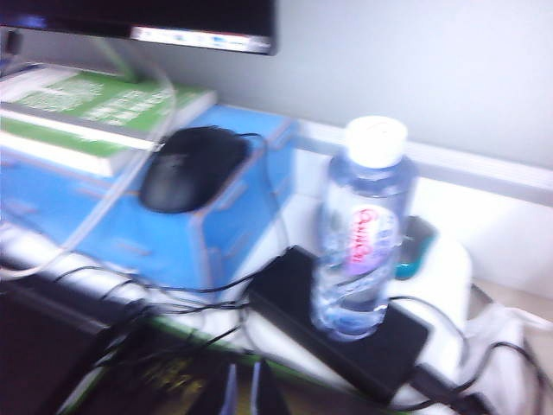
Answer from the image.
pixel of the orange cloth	Not found.
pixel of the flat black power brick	(361, 361)
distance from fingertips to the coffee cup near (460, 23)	Not visible.
